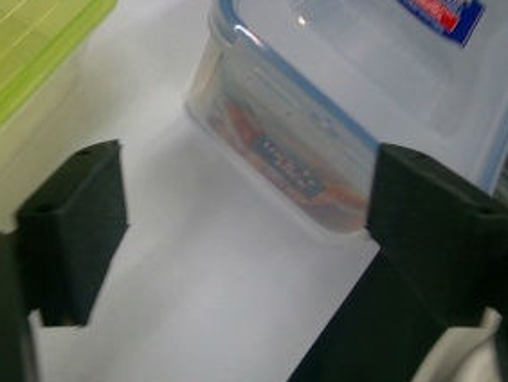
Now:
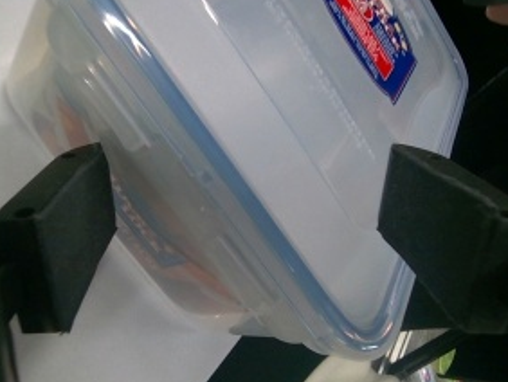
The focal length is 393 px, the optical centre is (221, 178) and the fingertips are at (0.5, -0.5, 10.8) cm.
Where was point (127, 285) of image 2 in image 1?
[284, 221]
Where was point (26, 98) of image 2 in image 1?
[201, 109]
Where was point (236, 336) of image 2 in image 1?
[376, 247]
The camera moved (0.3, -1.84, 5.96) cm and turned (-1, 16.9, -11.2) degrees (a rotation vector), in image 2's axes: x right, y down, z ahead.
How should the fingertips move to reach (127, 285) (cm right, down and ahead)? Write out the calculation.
Match in image 1: (284, 221)
Lens distortion: small
With the camera's turn undone = (284, 221) rotated by (1, -16.9, 11.2) degrees = (159, 214)
Parallax in y = 214 - 285 = -71 px
Pixels from centre = 214 - 178 = 36 px
Depth = (focal length × move down - pixels from centre × move ahead) / parallax = (393 × (-1.84) - 36 × 5.96) / (-71) = (-723.12 - 214.56) / (-71) = -937.68 / (-71) = 13.2 cm
Right of the camera = (x - centre x) × depth / focal length = (127 - 221) × 13.2 / 393 = -3.2 cm
Down from the camera = (y - centre y) × depth / focal length = (285 - 178) × 13.2 / 393 = 3.6 cm
From the fingertips = (right, down, depth) - fingertips = (-3.2, 3.6, 13.2) - (0.5, -0.5, 10.8) = (-3.7, 4.1, 2.4) cm
Between the fingers? no
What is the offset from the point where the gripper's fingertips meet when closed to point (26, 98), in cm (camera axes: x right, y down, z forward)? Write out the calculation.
Match in image 1: (201, 109)
Lens distortion: small
With the camera's turn undone = (201, 109) rotated by (1, -16.9, 11.2) degrees = (96, 83)
Parallax in x = 96 - 26 = 70 px
Pixels from centre = 96 - 221 = -125 px
Depth = (focal length × move right - pixels from centre × move ahead) / parallax = (393 × 0.3 - (-125) × 5.96) / 70 = (117.9 - (-745)) / 70 = 862.9 / 70 = 12.3 cm
Right of the camera = (x - centre x) × depth / focal length = (26 - 221) × 12.3 / 393 = -6.1 cm
Down from the camera = (y - centre y) × depth / focal length = (98 - 178) × 12.3 / 393 = -2.5 cm
From the fingertips = (right, down, depth) - fingertips = (-6.1, -2.5, 12.3) - (0.5, -0.5, 10.8) = (-6.6, -2.0, 1.5) cm
Between the fingers? no
